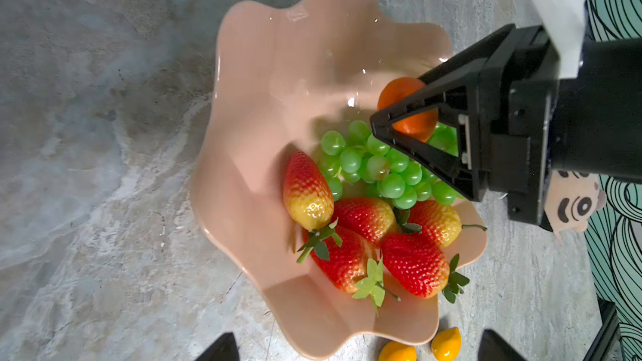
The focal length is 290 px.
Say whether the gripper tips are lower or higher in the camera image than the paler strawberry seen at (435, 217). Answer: The gripper tips are lower in the camera image.
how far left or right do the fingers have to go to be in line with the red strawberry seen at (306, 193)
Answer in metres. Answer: Roughly 0.04 metres to the left for the red strawberry seen at (306, 193).
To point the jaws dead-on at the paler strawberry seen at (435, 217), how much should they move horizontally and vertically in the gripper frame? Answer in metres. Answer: To center the paler strawberry seen at (435, 217) on the tool axis, the gripper moves 0.06 metres to the right and 0.05 metres down.
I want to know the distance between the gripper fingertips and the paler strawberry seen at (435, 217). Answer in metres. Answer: About 0.16 metres from the paler strawberry seen at (435, 217).
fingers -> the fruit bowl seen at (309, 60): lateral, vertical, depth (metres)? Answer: That's 0.04 metres to the left, 0.06 metres up and 0.18 metres forward.
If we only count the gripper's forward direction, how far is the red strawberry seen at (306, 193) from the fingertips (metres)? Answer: About 0.11 metres along the axis.
